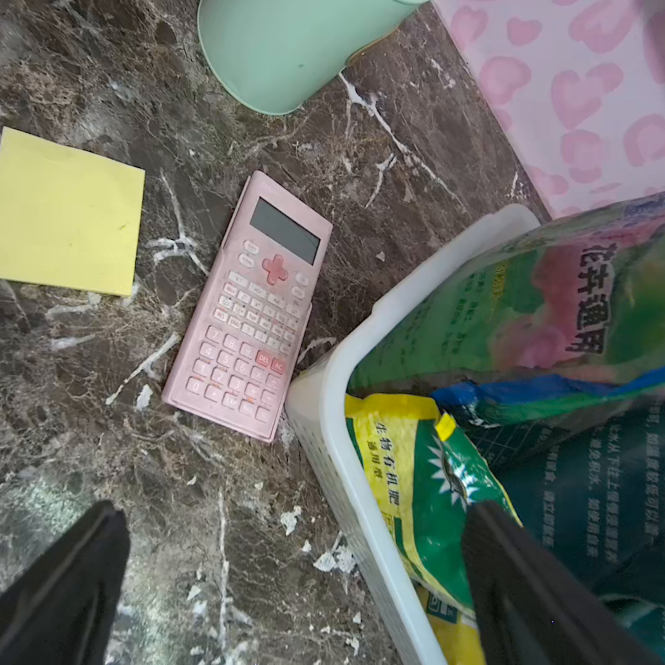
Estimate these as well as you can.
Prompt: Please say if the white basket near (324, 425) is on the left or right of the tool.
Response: Right, that's it.

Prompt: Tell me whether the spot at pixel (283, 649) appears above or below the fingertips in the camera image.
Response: In the camera image, the spot at pixel (283, 649) is below the fingertips.

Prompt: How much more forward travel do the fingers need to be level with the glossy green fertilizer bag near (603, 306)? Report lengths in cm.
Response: It's 9.1 cm.

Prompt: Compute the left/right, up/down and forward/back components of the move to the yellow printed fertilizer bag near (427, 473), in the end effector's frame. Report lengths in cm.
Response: Move 6.5 cm right, 8.8 cm down and 8.6 cm forward.

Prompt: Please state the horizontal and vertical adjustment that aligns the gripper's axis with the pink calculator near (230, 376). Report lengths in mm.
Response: To line the gripper up with the pink calculator near (230, 376) in its own frame, it should move 42 mm left and 90 mm down.

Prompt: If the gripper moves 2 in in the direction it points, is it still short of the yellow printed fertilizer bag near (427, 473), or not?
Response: yes

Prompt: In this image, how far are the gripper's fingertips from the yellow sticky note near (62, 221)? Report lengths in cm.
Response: Distance is 21.1 cm.

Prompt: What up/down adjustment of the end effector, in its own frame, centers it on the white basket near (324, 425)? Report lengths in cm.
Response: For the arm to point straight at the white basket near (324, 425), its up/down shift in the gripper frame is 6.6 cm down.

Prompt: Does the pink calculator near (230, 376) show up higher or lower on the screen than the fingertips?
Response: In the photo, the pink calculator near (230, 376) appears higher than the fingertips.

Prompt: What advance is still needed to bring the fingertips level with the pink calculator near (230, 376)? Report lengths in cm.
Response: The pink calculator near (230, 376) is 15.8 cm ahead.

